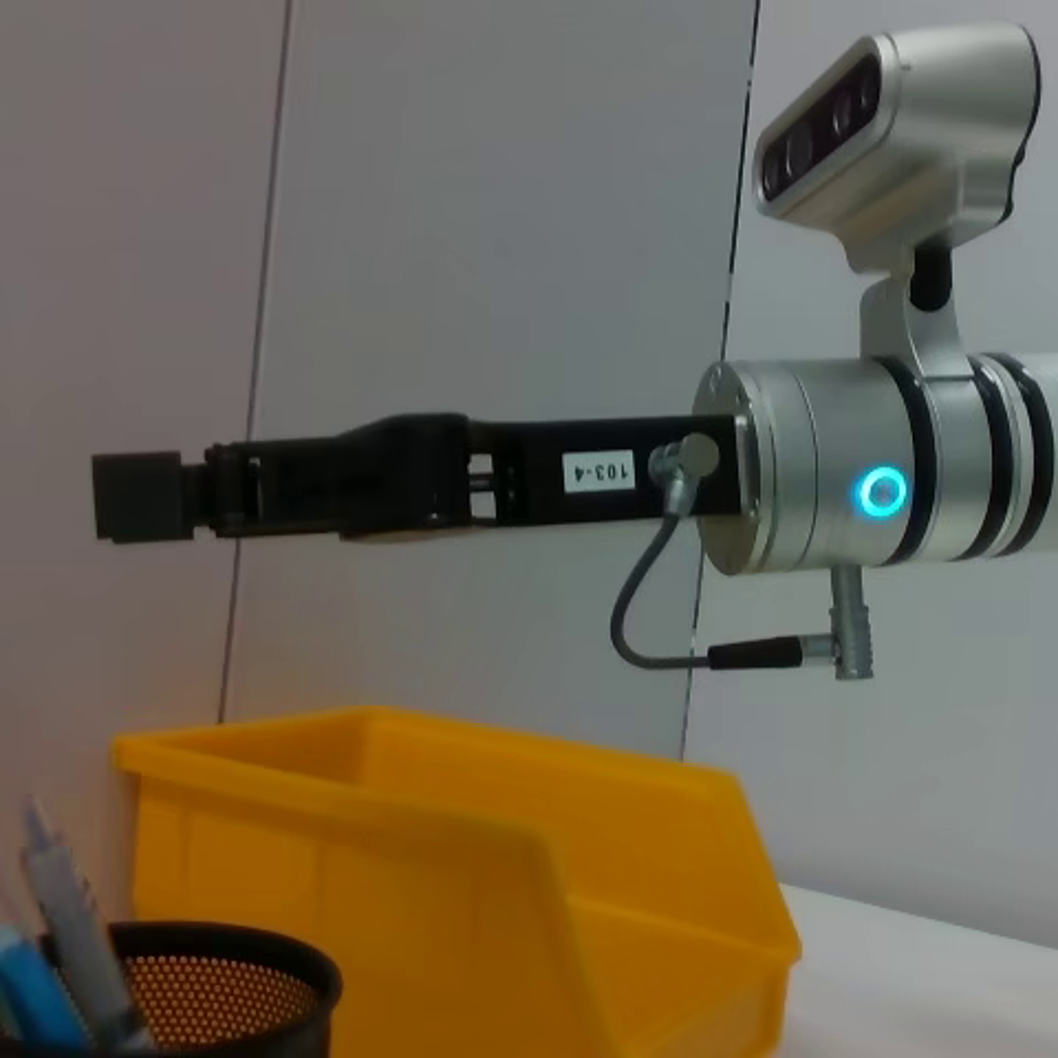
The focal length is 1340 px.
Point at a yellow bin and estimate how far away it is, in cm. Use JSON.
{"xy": [516, 893], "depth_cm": 40.6}
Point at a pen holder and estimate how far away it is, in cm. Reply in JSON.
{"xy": [217, 990], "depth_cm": 33.8}
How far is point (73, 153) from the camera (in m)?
0.452
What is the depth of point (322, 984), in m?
0.320
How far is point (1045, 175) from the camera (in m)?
0.803
